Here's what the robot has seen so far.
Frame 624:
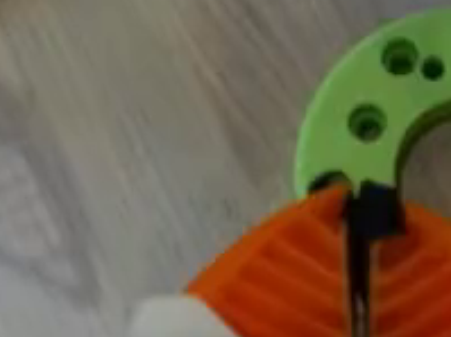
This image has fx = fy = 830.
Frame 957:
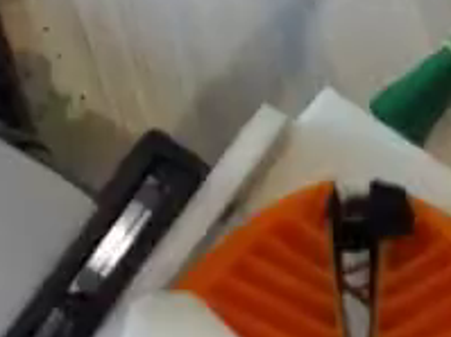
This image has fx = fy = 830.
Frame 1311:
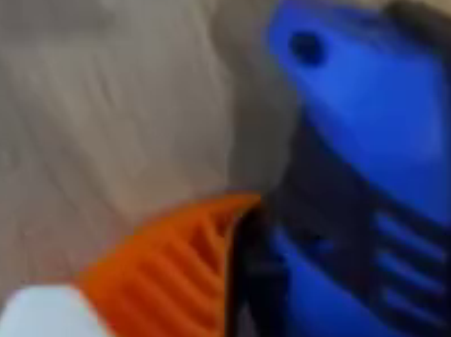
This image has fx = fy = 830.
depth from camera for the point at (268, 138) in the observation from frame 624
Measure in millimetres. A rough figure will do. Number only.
232
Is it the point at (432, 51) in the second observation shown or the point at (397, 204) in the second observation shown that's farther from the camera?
point at (432, 51) in the second observation shown
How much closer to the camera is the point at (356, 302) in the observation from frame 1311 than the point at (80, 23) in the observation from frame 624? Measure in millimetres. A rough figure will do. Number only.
74
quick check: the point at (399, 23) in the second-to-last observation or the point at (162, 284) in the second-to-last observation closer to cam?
point at (162, 284) in the second-to-last observation
